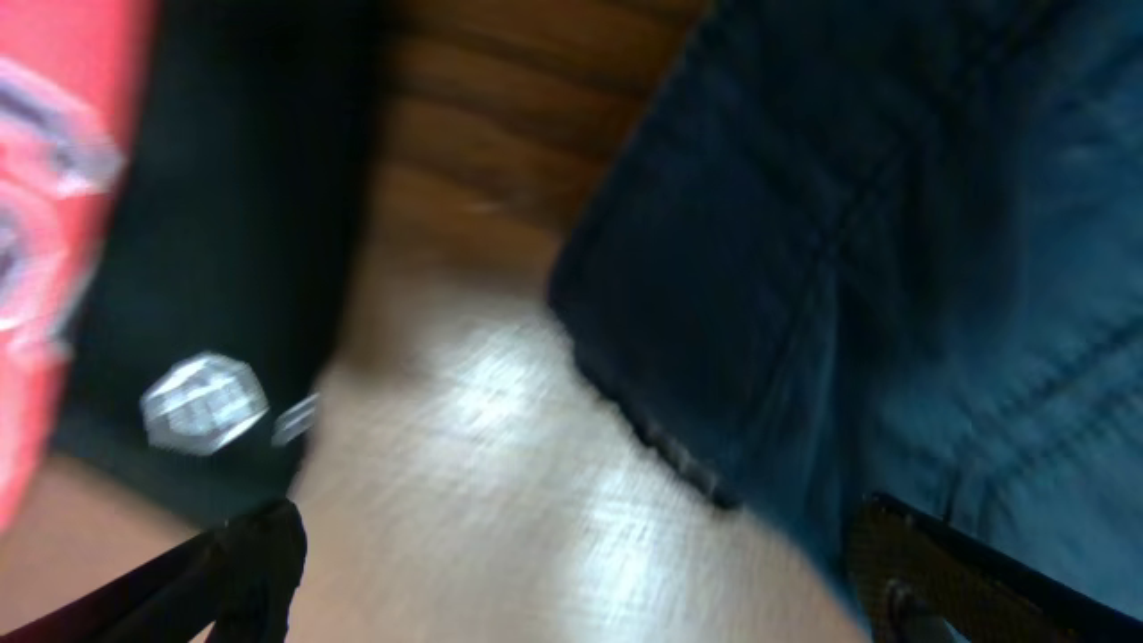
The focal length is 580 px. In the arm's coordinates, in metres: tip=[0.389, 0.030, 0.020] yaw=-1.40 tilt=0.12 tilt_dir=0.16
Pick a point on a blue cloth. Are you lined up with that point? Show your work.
Blue cloth: pixel (847, 293)
Going straight down, the gripper lands at: (572, 433)
Gap right in the image ≈ 0.052 m
Gap up in the image ≈ 0.033 m
Image right, in the arm's axes = (cos(yaw), sin(yaw)) = (cos(-1.40), sin(-1.40)) = (0.170, -0.985)
Image up, in the arm's axes = (-sin(yaw), cos(yaw)) = (0.985, 0.170)
Move = gap right × image right + gap up × image up = 0.052 × (0.170, -0.985) + 0.033 × (0.985, 0.170) = (0.041, -0.046) m
New position = tip + move = (0.389, 0.030) + (0.041, -0.046) = (0.430, -0.016) m
Distance to move = √(0.041² + (-0.046)²) = 0.062 m
Lined up (within 0.02 m)? 0.062 ≥ 0.02, so no
